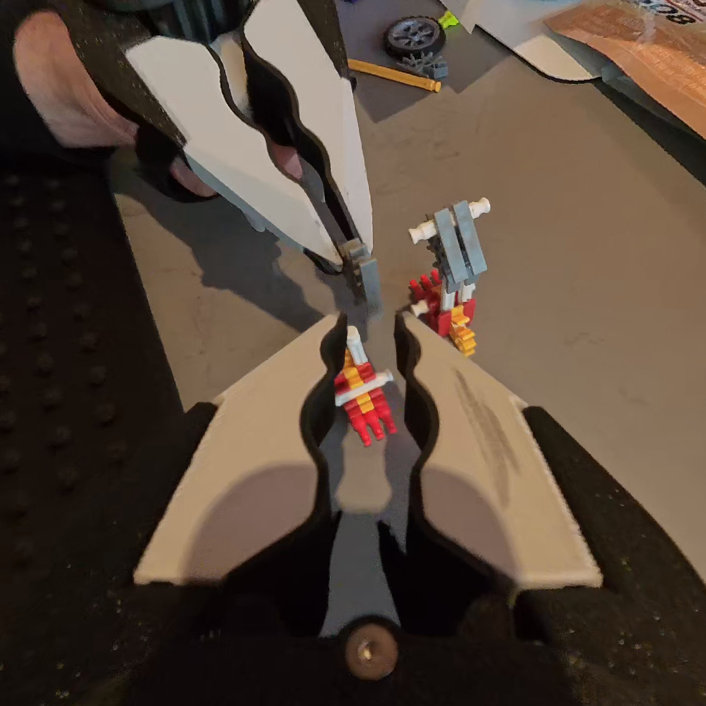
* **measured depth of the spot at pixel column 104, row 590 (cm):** 6.2
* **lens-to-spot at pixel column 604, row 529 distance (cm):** 6.7
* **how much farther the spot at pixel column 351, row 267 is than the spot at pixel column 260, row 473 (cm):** 7.0
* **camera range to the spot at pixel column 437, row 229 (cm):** 17.0
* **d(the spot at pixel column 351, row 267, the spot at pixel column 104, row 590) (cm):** 11.2
